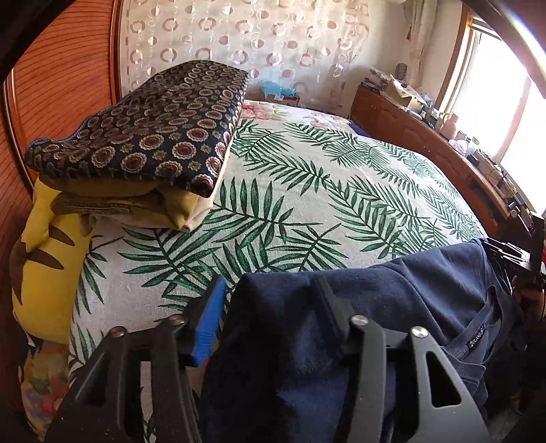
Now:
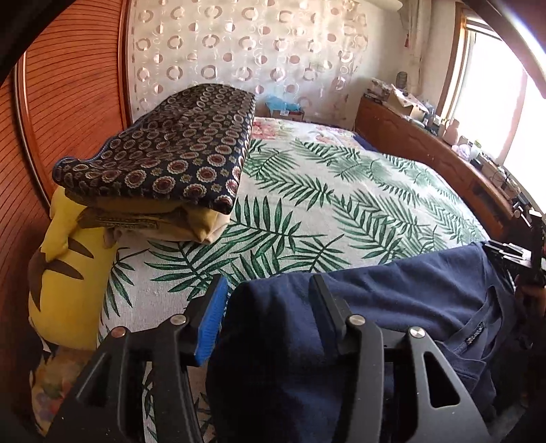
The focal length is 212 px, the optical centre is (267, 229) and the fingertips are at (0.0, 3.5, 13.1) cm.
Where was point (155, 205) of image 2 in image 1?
[129, 187]
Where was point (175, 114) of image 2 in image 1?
[160, 89]
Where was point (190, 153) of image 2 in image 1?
[168, 127]
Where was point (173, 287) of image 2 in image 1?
[148, 281]
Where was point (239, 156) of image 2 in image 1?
[224, 131]
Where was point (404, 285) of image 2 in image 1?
[407, 283]
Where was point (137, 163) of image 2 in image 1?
[109, 140]
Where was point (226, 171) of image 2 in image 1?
[208, 148]
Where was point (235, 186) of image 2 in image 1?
[217, 164]
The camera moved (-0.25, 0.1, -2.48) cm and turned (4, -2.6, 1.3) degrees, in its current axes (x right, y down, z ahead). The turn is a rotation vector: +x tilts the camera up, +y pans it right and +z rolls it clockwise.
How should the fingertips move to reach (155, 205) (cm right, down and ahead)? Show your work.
Match in image 1: (129, 187)
Lens distortion: too large to triangulate
Depth by eye: about 15.2 cm
Right of the camera: about -8.9 cm
Down from the camera: about -1.9 cm
Offset = (right, down, depth) - fingertips = (-8.9, -1.9, 15.2) - (0.0, 3.5, 13.1) = (-8.9, -5.4, 2.1) cm
Is that point where the fingertips would close? no
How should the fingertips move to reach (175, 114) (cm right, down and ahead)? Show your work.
Match in image 1: (160, 89)
Lens distortion: too large to triangulate
Depth by eye: about 23.6 cm
Right of the camera: about -12.4 cm
Down from the camera: about -15.6 cm
Offset = (right, down, depth) - fingertips = (-12.4, -15.6, 23.6) - (0.0, 3.5, 13.1) = (-12.4, -19.1, 10.5) cm
Is that point where the fingertips would close? no
